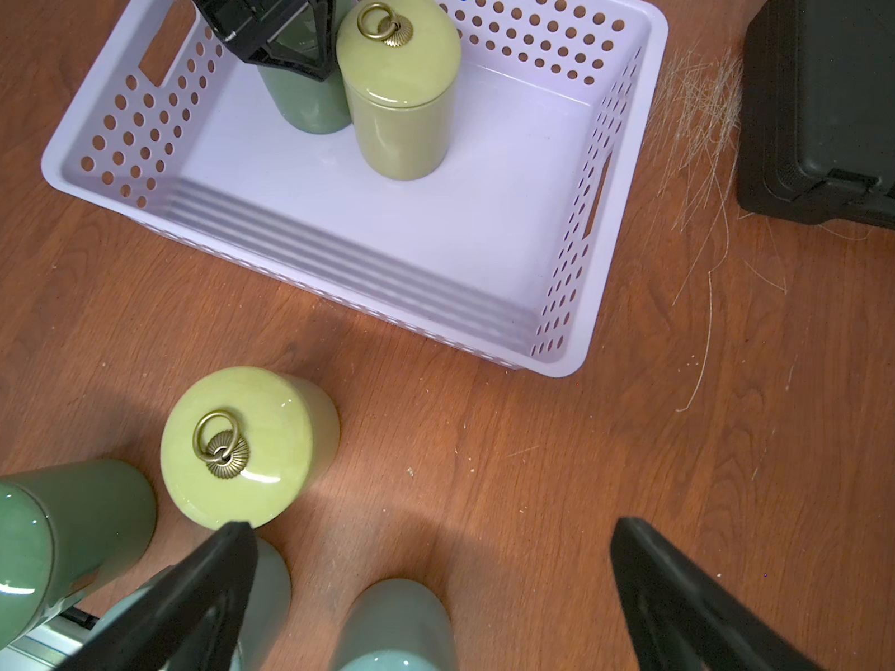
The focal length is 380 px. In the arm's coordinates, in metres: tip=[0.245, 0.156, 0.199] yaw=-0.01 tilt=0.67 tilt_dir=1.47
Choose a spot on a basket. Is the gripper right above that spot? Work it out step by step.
Basket: at (474, 253)
Going straight down, the gripper lands at: (421, 458)
Offset right in the picture ≈ 0.040 m
Offset up in the picture ≈ 0.150 m
Picture right, in the arm's axes = (cos(yaw), sin(yaw)) = (cos(-0.01), sin(-0.01)) = (1.000, -0.010)
Picture up, in the arm's axes = (-sin(yaw), cos(yaw)) = (0.010, 1.000)
Move = offset right × picture right + offset up × picture up = 0.040 × (1.000, -0.010) + 0.150 × (0.010, 1.000) = (0.042, 0.150) m
New position = tip + move = (0.245, 0.156) + (0.042, 0.150) = (0.287, 0.306) m
Length of the move = √(0.042² + 0.150²) = 0.156 m
Lined up (within 0.02 m)? 0.156 ≥ 0.02, so no
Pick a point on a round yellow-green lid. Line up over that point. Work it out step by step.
Round yellow-green lid: at (403, 75)
Going straight down, the gripper lands at: (421, 458)
Offset right in the picture ≈ -0.016 m
Offset up in the picture ≈ 0.222 m
Picture right, in the arm's axes = (cos(yaw), sin(yaw)) = (cos(-0.01), sin(-0.01)) = (1.000, -0.010)
Picture up, in the arm's axes = (-sin(yaw), cos(yaw)) = (0.010, 1.000)
Move = offset right × picture right + offset up × picture up = -0.016 × (1.000, -0.010) + 0.222 × (0.010, 1.000) = (-0.014, 0.222) m
New position = tip + move = (0.245, 0.156) + (-0.014, 0.222) = (0.231, 0.378) m
Length of the move = √((-0.014)² + 0.222²) = 0.222 m
Already lined up (within 0.02 m)? 0.222 ≥ 0.02, so no
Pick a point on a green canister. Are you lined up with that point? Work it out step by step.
Green canister: at (26, 539)
Going straight down, the gripper lands at: (421, 458)
Offset right in the picture ≈ -0.192 m
Offset up in the picture ≈ -0.027 m
Picture right, in the arm's axes = (cos(yaw), sin(yaw)) = (cos(-0.01), sin(-0.01)) = (1.000, -0.010)
Picture up, in the arm's axes = (-sin(yaw), cos(yaw)) = (0.010, 1.000)
Move = offset right × picture right + offset up × picture up = -0.192 × (1.000, -0.010) + (-0.027) × (0.010, 1.000) = (-0.192, -0.025) m
New position = tip + move = (0.245, 0.156) + (-0.192, -0.025) = (0.053, 0.131) m
Length of the move = √((-0.192)² + (-0.025)²) = 0.194 m
Lined up (within 0.02 m)? 0.194 ≥ 0.02, so no
